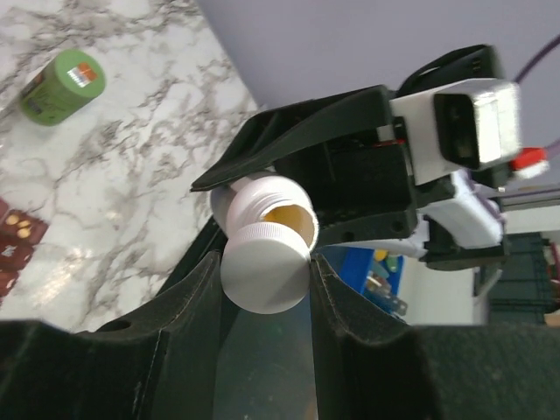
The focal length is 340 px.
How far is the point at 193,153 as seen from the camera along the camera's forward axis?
58.9cm

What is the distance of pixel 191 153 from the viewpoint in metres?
0.59

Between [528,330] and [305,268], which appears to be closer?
[528,330]

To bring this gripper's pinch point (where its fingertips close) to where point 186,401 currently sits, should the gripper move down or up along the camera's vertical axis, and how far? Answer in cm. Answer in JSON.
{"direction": "down", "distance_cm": 2.6}

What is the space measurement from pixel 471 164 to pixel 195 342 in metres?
0.17

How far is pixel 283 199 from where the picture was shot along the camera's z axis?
0.567 feet

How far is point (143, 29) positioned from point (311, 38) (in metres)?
0.30

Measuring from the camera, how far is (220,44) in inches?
26.81

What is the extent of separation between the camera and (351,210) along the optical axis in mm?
237

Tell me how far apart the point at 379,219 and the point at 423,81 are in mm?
118

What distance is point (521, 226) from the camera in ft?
8.06

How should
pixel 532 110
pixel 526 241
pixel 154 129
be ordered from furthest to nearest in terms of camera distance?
1. pixel 526 241
2. pixel 532 110
3. pixel 154 129

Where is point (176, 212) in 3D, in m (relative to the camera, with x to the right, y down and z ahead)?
(-0.169, -0.003, 0.546)

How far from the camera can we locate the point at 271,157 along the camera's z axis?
201 millimetres

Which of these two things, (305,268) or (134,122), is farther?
(134,122)

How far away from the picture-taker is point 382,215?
8.62 inches

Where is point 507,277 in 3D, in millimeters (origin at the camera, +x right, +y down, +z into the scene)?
(1579, 447, 2384)

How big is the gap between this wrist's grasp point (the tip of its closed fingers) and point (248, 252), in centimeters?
1.6

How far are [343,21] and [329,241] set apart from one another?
0.54 meters

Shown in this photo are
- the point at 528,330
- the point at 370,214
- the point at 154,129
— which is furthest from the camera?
the point at 154,129

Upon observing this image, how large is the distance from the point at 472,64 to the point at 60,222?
0.45 meters

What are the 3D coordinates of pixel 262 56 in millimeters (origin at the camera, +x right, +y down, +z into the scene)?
(-42, -329, 711)

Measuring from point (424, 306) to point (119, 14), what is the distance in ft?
8.24

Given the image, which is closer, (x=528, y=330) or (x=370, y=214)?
(x=528, y=330)

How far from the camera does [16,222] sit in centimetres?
35.6

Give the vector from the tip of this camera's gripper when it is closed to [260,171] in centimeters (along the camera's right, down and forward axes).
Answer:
(-0.7, -4.4, 5.9)

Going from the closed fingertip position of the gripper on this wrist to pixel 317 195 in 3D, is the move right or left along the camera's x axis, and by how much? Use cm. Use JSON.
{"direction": "right", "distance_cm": 3.2}
